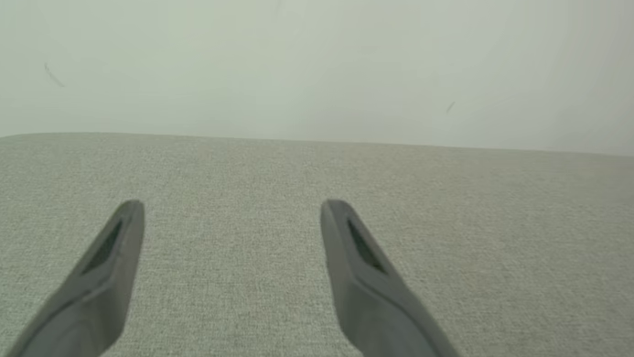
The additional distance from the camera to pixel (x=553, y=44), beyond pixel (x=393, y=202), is eleven inches.
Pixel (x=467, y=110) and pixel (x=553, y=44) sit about five inches from each other.
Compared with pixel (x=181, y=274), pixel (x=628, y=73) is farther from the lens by sixteen inches.
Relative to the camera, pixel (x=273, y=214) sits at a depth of twelve inches.
